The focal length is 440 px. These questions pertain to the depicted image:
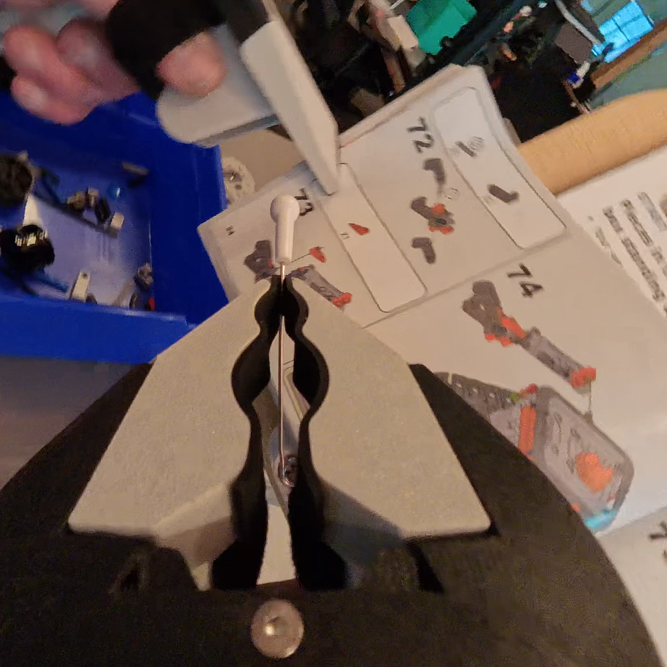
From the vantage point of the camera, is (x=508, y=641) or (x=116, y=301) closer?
(x=508, y=641)

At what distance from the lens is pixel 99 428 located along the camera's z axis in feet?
0.246

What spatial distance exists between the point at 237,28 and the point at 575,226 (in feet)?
0.456

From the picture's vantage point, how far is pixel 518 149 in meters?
0.188

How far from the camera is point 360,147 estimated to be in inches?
7.35

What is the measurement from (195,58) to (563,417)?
6.79 inches

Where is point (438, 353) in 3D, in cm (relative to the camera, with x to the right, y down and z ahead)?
(3.5, 0.7, 15.8)

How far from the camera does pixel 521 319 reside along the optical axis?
0.160 metres

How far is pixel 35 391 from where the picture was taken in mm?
258

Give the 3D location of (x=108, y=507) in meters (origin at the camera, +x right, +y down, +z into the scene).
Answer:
(-0.034, 0.026, 0.063)

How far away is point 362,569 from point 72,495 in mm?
48

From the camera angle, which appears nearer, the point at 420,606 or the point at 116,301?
the point at 420,606

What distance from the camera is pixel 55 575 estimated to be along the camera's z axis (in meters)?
0.054

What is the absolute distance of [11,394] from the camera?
0.814 ft

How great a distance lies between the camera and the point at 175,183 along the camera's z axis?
339mm

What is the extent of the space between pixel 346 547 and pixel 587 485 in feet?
0.341
